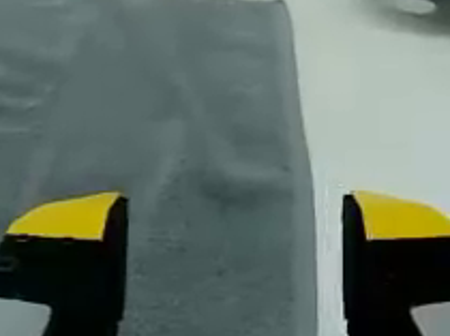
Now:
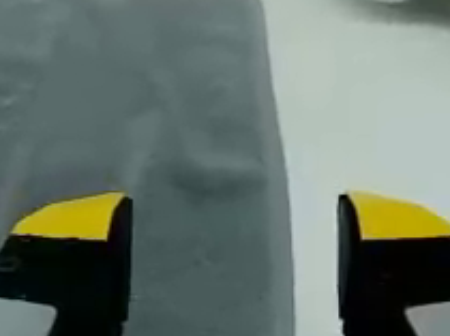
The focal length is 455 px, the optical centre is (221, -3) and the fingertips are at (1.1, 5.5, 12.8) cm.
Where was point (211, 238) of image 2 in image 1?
[233, 247]
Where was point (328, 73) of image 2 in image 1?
[354, 83]
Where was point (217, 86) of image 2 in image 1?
[238, 92]
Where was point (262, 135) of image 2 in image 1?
[288, 145]
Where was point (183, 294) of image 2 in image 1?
[204, 302]
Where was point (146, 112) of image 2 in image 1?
[170, 118]
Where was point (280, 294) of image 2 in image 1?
[304, 305]
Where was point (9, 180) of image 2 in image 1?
[30, 184]
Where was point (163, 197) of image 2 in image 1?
[189, 206]
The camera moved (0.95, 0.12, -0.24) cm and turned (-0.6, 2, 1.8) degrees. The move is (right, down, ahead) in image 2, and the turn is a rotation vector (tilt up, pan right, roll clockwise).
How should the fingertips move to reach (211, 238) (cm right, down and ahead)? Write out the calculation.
Same point in image 1: (233, 247)
Lens distortion: too large to triangulate
Depth ≈ 22.6 cm
Right of the camera ≈ -0.6 cm
Down from the camera ≈ 13.4 cm
From the fingertips = (right, down, depth) - fingertips = (-0.6, 13.4, 22.6) - (1.1, 5.5, 12.8) = (-1.7, 7.9, 9.8) cm
If I closed now, would that point be between the fingertips? no
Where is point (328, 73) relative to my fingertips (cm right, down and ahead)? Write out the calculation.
Same point in image 1: (354, 83)
Lens distortion: too large to triangulate
Depth ≈ 35.0 cm
Right of the camera ≈ 8.5 cm
Down from the camera ≈ 6.0 cm
From the fingertips = (right, down, depth) - fingertips = (8.5, 6.0, 35.0) - (1.1, 5.5, 12.8) = (7.4, 0.5, 22.2) cm
If I closed now, would that point be between the fingertips? no
